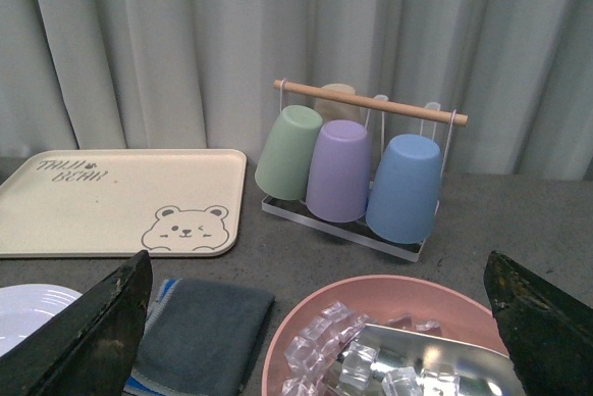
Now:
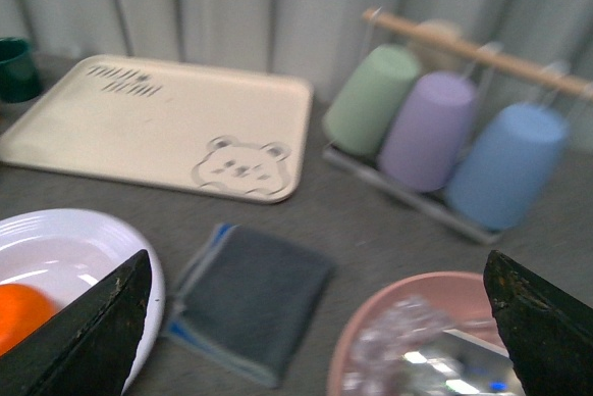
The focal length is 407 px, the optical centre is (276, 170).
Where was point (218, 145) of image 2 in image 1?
[164, 213]
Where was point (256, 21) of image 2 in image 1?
[188, 103]
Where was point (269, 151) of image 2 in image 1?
[211, 212]
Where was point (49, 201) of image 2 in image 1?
out of view
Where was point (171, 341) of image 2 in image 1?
[128, 392]
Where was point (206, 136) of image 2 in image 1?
[152, 207]
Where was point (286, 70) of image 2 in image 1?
[221, 144]
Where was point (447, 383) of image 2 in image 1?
[371, 367]
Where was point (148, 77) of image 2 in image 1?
[94, 164]
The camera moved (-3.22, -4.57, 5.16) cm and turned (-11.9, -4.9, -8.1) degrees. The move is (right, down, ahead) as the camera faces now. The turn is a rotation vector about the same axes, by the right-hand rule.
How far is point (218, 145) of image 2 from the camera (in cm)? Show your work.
Match in image 1: (164, 213)
Lens distortion: small
Corrected for the turn = (164, 213) rotated by (11.9, 4.9, 8.1) degrees = (201, 115)
Disparity in y = 115 - 145 = -30 px
Pixels from centre = 115 - 170 = -55 px
Depth = (focal length * move down - pixels from centre * move ahead) / disparity = (407 * (-4.57) - (-55) * 5.16) / (-30) = (-1859.99 - (-283.8)) / (-30) = -1576.19 / (-30) = 52.5 cm
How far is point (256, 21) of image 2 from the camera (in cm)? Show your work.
Match in image 1: (188, 103)
Lens distortion: small
Corrected for the turn = (188, 103) rotated by (11.9, 4.9, 8.1) degrees = (237, 3)
Disparity in x = 237 - 256 = -19 px
Pixels from centre = 237 - 276 = -39 px
Depth = (focal length * move right - pixels from centre * move ahead) / disparity = (407 * (-3.22) - (-39) * 5.16) / (-19) = (-1310.54 - (-201.24)) / (-19) = -1109.3 / (-19) = 58.4 cm
